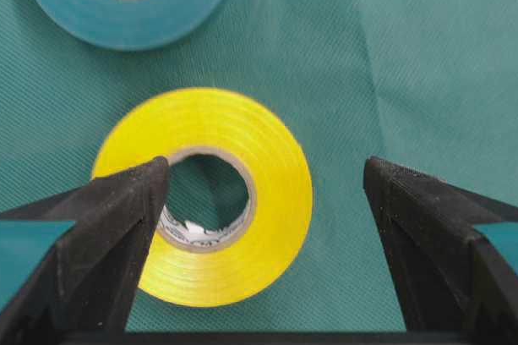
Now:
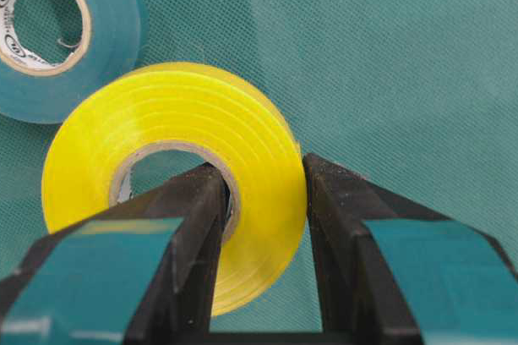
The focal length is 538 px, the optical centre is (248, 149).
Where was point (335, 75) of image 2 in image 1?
[438, 18]
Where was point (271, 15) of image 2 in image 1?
out of view
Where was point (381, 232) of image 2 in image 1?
on the gripper
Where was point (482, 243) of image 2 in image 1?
on the gripper
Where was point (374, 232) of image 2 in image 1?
on the gripper
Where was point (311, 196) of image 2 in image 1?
on the gripper
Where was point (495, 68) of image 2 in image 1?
out of view
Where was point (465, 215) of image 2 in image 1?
out of view
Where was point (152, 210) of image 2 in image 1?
on the gripper
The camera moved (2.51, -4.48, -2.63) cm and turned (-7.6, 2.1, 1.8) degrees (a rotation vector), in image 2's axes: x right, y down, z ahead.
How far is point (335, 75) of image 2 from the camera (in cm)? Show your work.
Match in image 1: (438, 18)
Lens distortion: small
With the camera's turn undone = (438, 18) rotated by (7.6, -2.1, -1.8) degrees = (418, -64)
Shift in y = -64 - 75 = -139 px
Pixels from centre = -64 - 149 = -213 px
Depth = (focal length * move down - pixels from centre * move ahead) / shift = (538 * (-4.48) - (-213) * (-2.63)) / (-139) = (-2410.24 - 560.19) / (-139) = -2970.43 / (-139) = 21.4 cm
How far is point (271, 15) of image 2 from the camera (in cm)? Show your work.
Match in image 1: out of view, so can't triangulate
Depth: about 20.6 cm
